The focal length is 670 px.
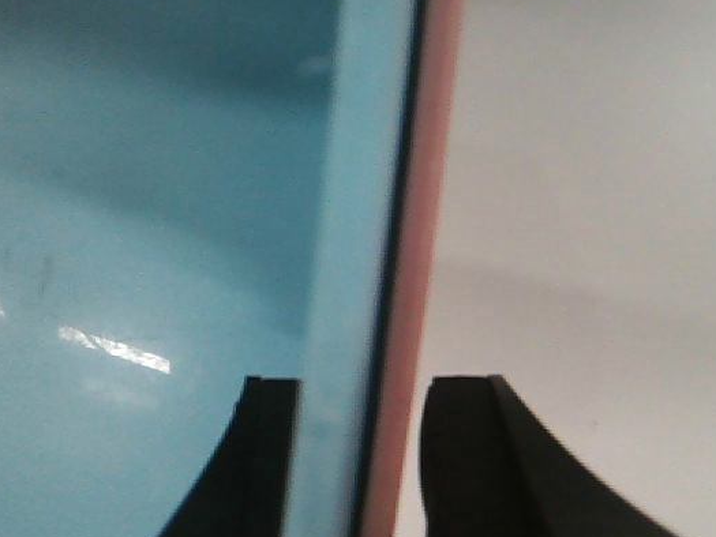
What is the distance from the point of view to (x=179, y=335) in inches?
8.20

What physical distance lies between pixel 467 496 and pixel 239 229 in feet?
0.451

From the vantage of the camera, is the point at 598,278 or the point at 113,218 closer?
the point at 113,218

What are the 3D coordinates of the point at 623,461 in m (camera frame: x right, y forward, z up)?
(0.108, 0.274, -0.078)

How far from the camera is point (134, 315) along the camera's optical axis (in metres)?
0.205

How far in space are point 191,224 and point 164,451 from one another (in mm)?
65

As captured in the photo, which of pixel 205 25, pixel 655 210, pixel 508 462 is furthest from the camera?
pixel 655 210

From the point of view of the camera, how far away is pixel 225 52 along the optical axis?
0.190 meters

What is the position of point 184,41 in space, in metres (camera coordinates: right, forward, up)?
(-0.049, 0.190, 0.064)

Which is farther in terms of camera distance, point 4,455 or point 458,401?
point 4,455

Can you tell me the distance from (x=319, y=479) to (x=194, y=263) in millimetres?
126

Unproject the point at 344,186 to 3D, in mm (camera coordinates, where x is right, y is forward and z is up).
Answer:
(-4, 182, 22)

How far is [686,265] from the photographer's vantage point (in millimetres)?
259

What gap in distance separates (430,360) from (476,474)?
0.595 ft

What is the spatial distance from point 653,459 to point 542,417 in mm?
48

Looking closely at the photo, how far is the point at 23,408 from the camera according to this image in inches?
7.53

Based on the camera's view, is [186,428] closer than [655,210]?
Yes

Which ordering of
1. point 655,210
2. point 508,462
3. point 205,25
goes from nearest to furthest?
point 508,462
point 205,25
point 655,210

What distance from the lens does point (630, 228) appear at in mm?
259

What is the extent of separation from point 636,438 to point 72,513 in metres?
0.207

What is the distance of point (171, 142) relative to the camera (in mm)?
200

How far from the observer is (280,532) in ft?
0.249

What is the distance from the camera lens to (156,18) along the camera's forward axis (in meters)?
0.188
